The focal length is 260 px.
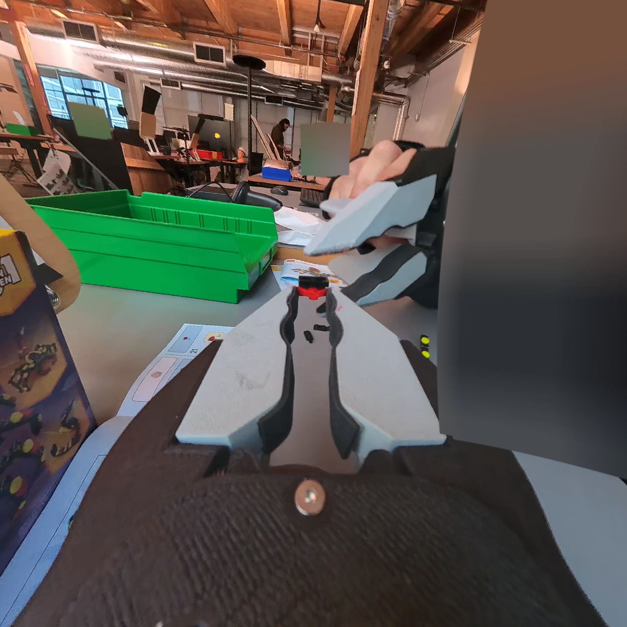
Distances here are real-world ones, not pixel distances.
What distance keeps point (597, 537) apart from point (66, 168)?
3.828m

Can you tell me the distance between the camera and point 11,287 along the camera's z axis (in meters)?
0.115

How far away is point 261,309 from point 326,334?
221mm

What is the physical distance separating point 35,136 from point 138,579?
546.6cm

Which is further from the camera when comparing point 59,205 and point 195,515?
point 59,205

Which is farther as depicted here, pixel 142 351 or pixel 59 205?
pixel 59 205

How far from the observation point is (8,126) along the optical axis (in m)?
3.580

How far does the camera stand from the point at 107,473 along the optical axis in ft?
0.186

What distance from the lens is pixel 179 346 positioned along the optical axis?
0.274 metres

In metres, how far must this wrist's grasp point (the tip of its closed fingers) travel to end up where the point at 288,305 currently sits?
0.042

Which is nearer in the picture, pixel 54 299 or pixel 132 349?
pixel 54 299

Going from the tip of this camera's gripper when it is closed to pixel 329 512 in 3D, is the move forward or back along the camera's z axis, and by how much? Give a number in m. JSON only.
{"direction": "back", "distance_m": 0.104}

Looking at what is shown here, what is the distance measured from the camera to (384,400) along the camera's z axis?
0.073m

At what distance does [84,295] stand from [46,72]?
8.049 metres

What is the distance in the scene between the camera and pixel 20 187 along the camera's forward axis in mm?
3632

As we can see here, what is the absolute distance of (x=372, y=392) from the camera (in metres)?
0.075

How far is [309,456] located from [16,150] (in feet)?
20.931

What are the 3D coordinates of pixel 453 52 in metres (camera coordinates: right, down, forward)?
(2.250, -4.193, 4.220)

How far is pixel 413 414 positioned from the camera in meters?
0.069

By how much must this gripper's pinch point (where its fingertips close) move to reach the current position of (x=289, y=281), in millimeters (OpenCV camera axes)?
(-40, -40, 300)

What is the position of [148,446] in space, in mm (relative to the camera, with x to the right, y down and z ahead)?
(-39, 31, 62)

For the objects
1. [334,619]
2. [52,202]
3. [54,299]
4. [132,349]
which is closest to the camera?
[334,619]

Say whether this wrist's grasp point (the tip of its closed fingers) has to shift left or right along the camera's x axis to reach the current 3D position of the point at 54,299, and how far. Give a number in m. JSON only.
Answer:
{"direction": "left", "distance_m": 0.193}

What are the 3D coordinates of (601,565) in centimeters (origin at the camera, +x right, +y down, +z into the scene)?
(16.4, 14.4, 15.0)

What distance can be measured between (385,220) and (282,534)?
14.7 centimetres

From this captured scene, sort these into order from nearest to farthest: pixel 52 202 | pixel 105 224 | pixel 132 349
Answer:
pixel 132 349 → pixel 105 224 → pixel 52 202

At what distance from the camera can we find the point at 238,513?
0.048 metres
